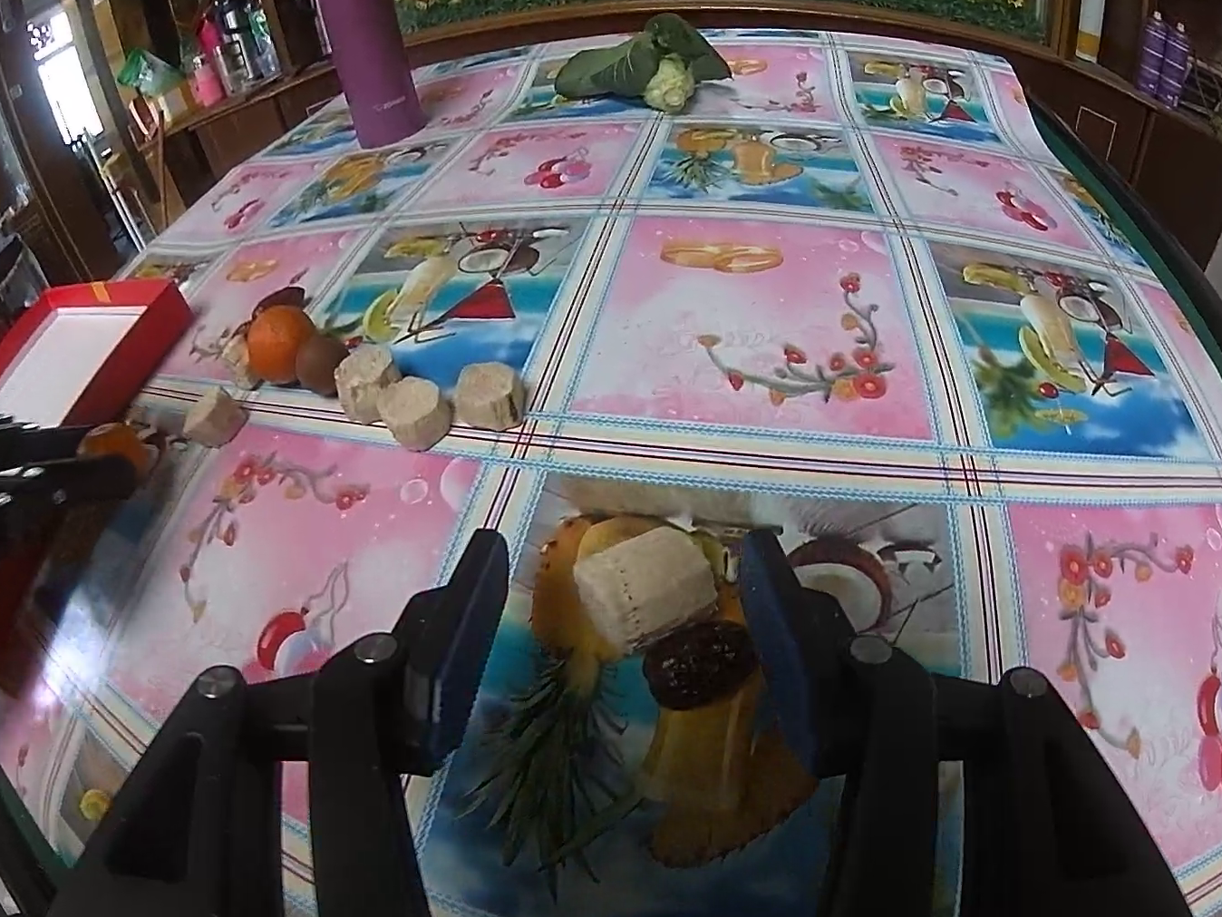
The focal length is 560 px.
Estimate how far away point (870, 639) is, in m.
0.08
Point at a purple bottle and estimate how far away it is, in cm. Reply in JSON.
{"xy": [377, 56], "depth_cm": 37.0}
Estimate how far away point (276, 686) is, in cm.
6.4
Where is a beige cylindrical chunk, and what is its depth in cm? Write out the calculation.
Pixel: (649, 584)
Opposite edges: (624, 541), (669, 630)
Size in the image = √((669 - 624)² + (630 - 541)²) = 100 px
Physical size ≈ 2.3 cm
Distance from the camera = focal length × physical size / size in the image = 560 × 2.3 / 100 = 12.9 cm
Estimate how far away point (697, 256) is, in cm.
24.1
